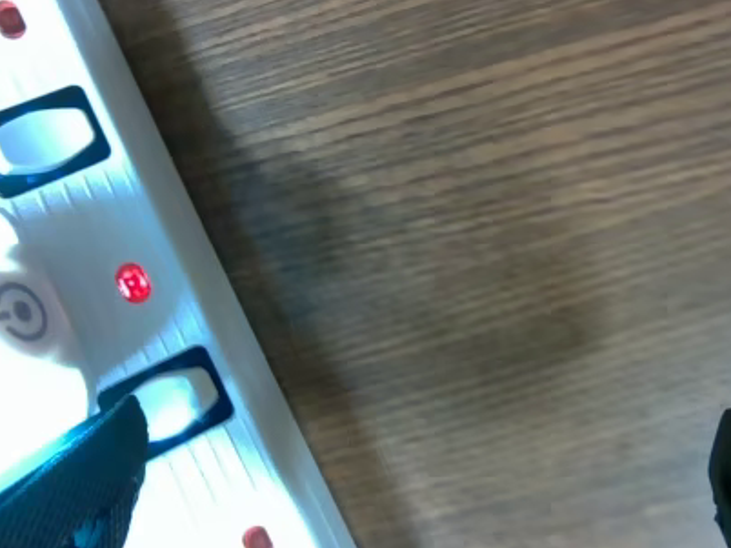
Operator: Hey, is the small red light at pixel <133, 283> within 4 cm of your fingertips right now?
Robot: No
